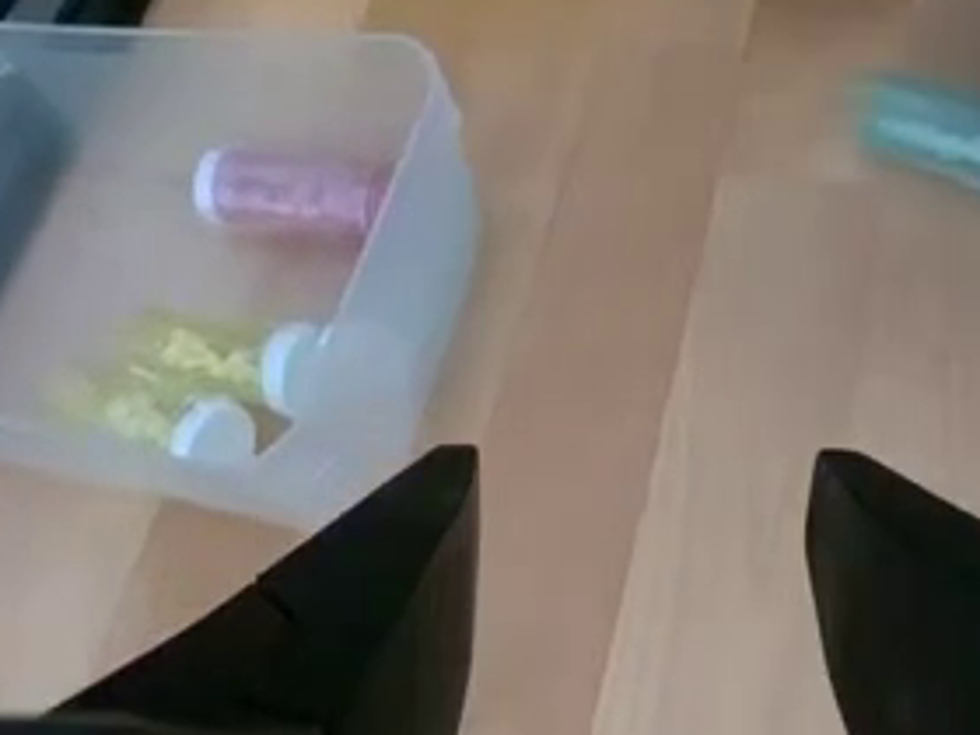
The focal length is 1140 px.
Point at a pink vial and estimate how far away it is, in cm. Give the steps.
Position in the image: (267, 194)
Endpoints: (283, 237), (294, 154)
Size in pixels = sqrt((294 - 283)^2 + (237 - 154)^2) = 84 px
Physical size ≈ 2.6 cm
Distance from the camera = focal length * physical size / size in pixels = 1140 * 2.6 / 84 = 35.3 cm
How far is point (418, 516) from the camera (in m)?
0.089
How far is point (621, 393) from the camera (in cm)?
31.1
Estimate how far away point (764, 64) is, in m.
0.357
